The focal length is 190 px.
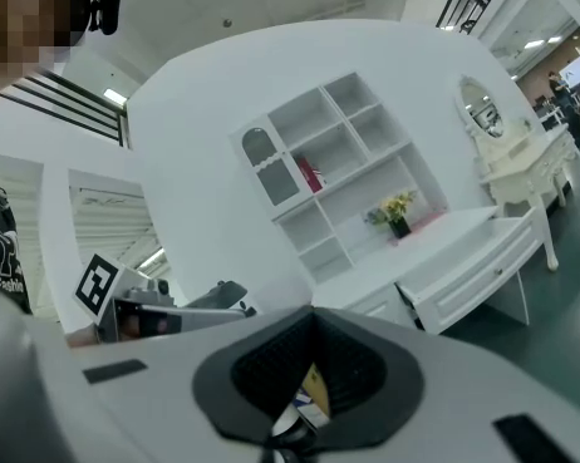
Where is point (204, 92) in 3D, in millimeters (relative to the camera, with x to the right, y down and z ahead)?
(-875, -1312, 1519)

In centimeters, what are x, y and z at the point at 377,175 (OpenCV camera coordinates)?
(61.4, -40.2, 121.4)

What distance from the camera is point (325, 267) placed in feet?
4.314

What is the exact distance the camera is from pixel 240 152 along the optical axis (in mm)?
1163

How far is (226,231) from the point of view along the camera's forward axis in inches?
58.79

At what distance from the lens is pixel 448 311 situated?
0.442 metres

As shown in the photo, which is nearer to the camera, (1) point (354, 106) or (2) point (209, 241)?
(1) point (354, 106)

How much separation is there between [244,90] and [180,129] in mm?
711

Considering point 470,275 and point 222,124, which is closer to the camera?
point 470,275

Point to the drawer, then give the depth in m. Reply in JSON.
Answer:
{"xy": [480, 274], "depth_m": 0.412}

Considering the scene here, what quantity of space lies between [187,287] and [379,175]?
1833mm

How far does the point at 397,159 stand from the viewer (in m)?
1.175

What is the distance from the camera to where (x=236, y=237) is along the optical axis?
147.6 centimetres

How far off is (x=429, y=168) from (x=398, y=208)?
1.096 ft

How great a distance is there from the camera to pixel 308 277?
44.24 inches

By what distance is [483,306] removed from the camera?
0.877 m

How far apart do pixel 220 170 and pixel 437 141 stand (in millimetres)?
1757
